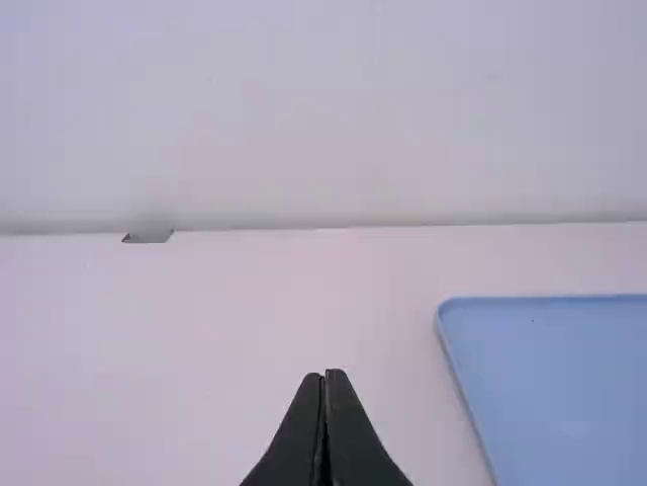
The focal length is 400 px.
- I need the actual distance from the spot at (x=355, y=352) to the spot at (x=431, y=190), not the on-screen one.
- 31.7cm
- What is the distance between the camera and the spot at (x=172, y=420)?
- 30.8cm
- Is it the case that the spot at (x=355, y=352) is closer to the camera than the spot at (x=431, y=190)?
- yep
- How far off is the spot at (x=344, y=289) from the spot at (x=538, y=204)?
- 36.5cm
